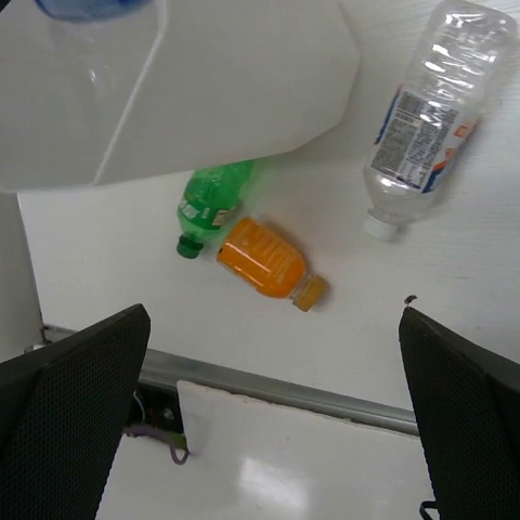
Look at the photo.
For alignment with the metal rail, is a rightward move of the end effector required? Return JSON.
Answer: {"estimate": true}
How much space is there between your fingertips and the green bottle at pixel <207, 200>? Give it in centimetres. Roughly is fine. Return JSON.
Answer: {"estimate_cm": 35}
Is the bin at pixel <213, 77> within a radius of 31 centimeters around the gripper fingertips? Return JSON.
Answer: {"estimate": true}
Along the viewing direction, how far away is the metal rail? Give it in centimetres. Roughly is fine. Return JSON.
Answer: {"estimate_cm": 54}
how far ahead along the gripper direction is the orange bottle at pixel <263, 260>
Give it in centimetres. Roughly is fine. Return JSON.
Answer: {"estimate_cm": 21}
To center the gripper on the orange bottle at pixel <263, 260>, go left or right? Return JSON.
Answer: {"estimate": "left"}
